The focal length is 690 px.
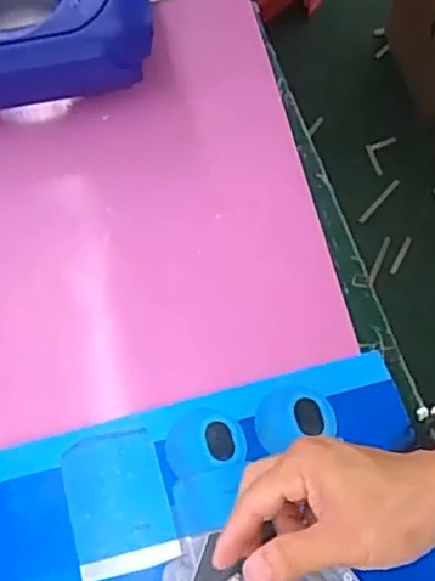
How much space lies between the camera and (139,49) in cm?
56.0

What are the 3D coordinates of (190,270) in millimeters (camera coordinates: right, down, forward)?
(-23, -16, 575)

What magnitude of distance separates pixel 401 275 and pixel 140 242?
886mm

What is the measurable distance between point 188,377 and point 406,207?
1.000 metres

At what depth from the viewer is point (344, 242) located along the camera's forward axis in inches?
22.18

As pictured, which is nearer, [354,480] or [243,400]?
[354,480]

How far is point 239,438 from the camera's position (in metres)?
0.496

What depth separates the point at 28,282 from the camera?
55.6 cm

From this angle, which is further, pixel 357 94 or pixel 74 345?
pixel 357 94

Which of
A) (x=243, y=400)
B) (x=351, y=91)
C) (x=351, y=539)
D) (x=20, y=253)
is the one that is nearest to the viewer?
(x=351, y=539)

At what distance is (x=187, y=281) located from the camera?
57.3cm

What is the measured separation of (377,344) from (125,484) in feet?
0.695

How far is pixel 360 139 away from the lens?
147.1cm

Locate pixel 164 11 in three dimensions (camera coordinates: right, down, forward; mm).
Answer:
(-50, -257, 650)

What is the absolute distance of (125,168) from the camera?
1.969 ft

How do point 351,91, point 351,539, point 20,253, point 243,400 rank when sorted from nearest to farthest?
1. point 351,539
2. point 243,400
3. point 20,253
4. point 351,91

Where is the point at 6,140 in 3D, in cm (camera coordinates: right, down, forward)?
(-18.3, -13.0, 59.5)

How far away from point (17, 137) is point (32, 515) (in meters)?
0.322

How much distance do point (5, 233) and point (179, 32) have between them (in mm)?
245

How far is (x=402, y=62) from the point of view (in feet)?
5.061

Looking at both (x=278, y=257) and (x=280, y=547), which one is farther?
(x=278, y=257)

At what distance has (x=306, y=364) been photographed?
0.533 meters

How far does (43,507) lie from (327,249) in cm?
29.1
